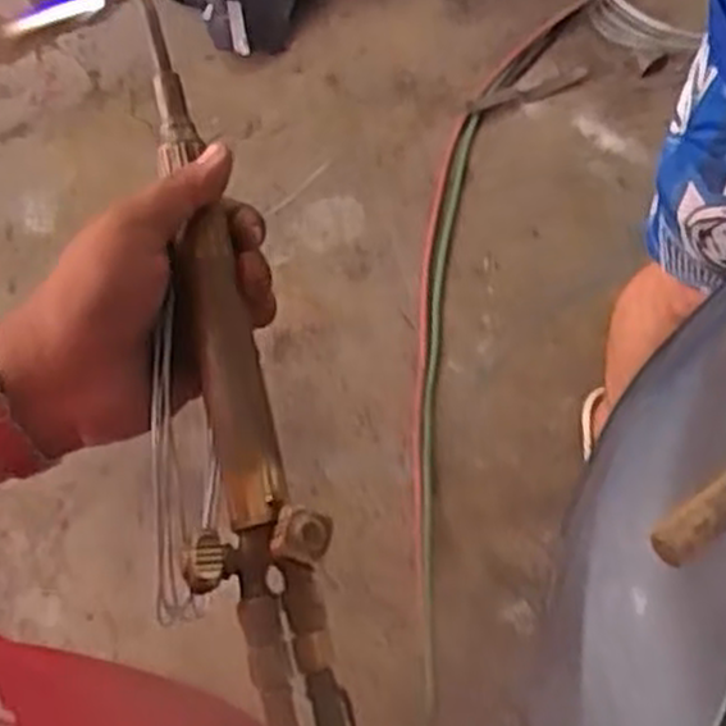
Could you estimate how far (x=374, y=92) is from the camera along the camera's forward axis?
1.86 m

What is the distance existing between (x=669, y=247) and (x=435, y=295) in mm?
609

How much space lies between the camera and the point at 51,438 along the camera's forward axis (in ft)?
1.50

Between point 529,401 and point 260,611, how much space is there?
1187mm

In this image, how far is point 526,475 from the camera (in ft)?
5.10

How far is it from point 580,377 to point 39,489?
32.43 inches

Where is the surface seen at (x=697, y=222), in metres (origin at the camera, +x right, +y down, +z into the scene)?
(0.360, -0.152, 1.048)

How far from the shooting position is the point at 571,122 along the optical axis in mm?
1776

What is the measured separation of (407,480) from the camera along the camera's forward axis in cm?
158.1

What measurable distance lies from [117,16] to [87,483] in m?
0.81

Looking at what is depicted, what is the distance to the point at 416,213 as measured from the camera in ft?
5.54

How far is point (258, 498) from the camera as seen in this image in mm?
455

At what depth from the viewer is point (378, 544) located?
1531 mm

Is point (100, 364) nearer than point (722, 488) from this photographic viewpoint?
Yes

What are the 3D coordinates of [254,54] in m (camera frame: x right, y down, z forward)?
(-0.201, -0.574, 1.820)

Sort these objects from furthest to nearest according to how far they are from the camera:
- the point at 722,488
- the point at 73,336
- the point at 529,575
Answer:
the point at 529,575 > the point at 722,488 > the point at 73,336

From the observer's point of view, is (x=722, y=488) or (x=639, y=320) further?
(x=639, y=320)

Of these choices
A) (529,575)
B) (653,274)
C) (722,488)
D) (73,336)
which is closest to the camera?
(73,336)

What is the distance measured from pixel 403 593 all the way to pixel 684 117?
804 millimetres

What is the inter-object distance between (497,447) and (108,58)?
964 millimetres

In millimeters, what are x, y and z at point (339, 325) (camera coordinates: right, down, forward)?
(-36, -65, 1671)

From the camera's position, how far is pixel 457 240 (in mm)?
1700
